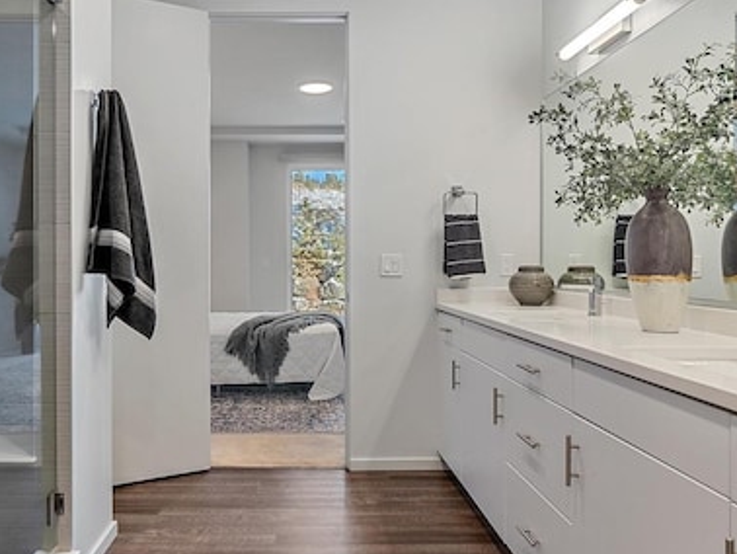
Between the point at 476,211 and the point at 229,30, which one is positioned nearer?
the point at 476,211

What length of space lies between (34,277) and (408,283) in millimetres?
2048

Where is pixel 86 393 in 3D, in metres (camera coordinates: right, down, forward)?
(-0.96, 0.39, 2.41)

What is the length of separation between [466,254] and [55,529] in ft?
7.32

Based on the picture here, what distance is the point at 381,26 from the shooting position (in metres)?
3.72

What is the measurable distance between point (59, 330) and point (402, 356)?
193 cm

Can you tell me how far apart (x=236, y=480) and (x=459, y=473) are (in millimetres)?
1049

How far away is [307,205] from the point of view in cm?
840

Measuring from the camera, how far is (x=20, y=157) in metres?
2.02

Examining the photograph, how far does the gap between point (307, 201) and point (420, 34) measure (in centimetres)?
476

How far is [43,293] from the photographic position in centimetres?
218

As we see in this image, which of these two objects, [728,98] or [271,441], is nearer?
[728,98]

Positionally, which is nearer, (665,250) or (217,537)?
(665,250)

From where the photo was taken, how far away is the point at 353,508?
124 inches

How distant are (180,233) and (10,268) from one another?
1.58 meters

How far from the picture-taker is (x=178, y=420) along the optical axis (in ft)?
11.6

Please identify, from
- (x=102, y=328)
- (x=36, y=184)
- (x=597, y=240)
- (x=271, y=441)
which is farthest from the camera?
(x=271, y=441)

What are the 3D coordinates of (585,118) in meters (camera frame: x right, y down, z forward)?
(0.96, -0.71, 3.34)

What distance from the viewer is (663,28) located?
262 centimetres

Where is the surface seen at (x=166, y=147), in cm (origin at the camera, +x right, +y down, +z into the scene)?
(-99, -63, 348)

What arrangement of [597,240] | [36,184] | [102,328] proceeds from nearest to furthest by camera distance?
[36,184] < [102,328] < [597,240]

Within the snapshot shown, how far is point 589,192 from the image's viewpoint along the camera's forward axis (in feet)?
9.67

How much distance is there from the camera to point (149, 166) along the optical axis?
3452 mm
